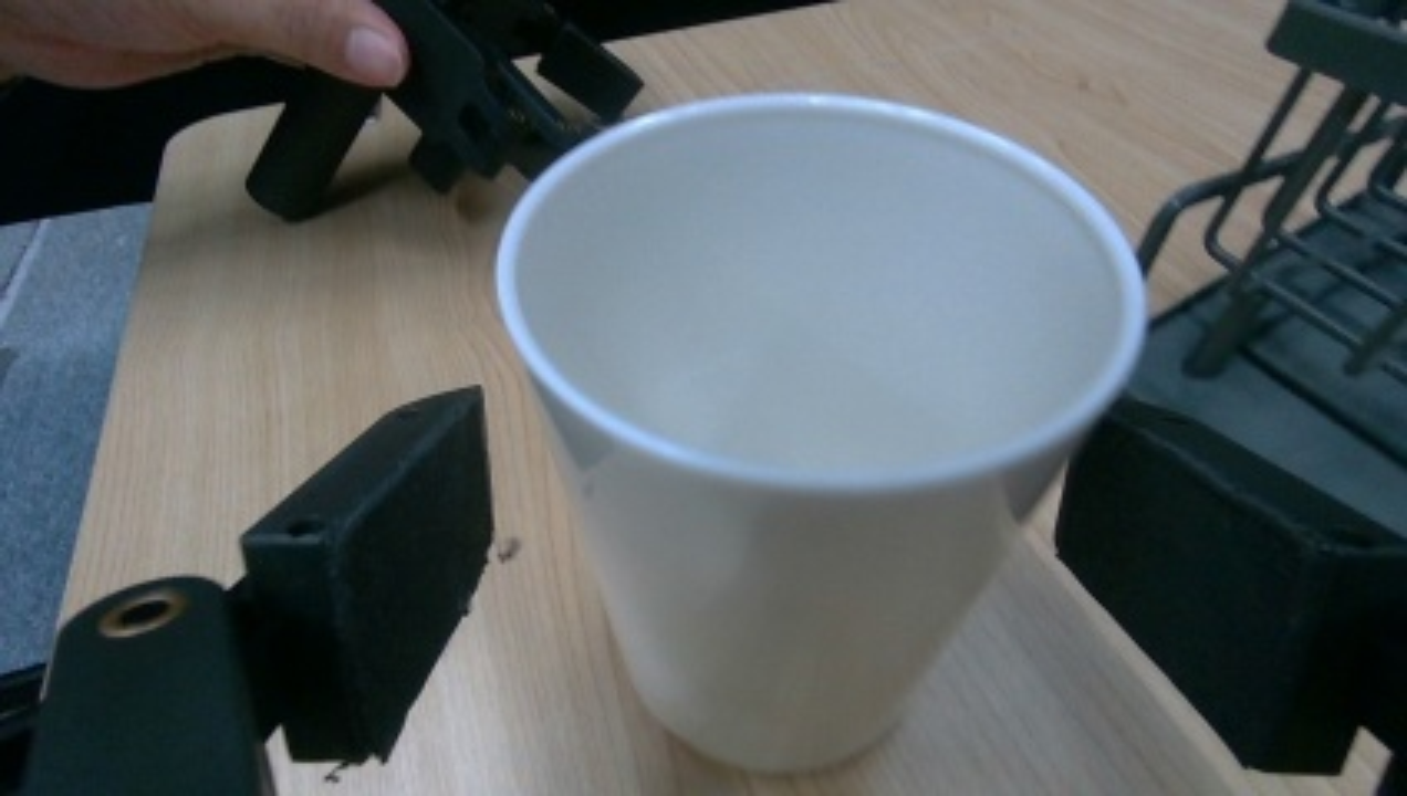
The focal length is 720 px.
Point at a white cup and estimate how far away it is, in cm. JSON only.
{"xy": [821, 412], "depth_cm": 13.8}
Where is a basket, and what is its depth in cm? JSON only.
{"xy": [1312, 250], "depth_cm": 17.0}
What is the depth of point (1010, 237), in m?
0.104
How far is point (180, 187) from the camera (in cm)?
29.1
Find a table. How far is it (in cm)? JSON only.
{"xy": [283, 383], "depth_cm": 21.4}
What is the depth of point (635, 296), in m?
0.117
